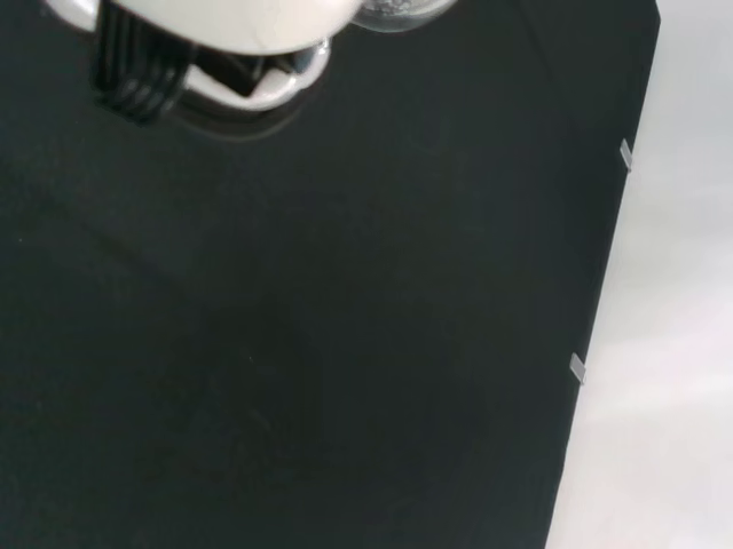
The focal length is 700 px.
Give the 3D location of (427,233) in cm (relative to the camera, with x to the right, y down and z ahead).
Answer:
(4.5, -3.2, 54.1)

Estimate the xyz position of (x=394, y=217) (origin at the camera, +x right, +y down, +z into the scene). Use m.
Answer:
(0.018, -0.042, 0.506)

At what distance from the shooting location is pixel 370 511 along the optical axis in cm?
48.9

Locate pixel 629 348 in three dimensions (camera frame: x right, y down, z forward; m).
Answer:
(0.287, 0.081, 0.779)

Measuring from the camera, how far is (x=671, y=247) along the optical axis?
0.810m

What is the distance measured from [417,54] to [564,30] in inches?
11.25

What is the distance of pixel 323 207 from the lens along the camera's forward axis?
444mm

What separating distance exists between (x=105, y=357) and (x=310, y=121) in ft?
0.627

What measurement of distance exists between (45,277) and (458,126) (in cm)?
36.5

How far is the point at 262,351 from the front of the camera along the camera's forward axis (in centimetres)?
40.5

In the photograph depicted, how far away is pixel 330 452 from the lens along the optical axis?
454mm

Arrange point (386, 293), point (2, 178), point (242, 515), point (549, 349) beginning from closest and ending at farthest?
point (2, 178)
point (242, 515)
point (386, 293)
point (549, 349)

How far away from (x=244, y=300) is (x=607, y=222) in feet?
1.940

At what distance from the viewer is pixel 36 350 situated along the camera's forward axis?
301 millimetres

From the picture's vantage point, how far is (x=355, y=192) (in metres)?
0.470

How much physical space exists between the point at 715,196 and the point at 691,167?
0.187 ft

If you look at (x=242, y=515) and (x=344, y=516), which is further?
(x=344, y=516)

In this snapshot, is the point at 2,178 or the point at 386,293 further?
the point at 386,293

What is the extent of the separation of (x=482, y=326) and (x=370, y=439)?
174 mm

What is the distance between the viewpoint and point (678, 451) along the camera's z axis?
0.693 m

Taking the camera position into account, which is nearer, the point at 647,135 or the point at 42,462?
the point at 42,462

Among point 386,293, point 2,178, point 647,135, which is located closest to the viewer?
point 2,178

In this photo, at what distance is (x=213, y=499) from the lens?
379 mm
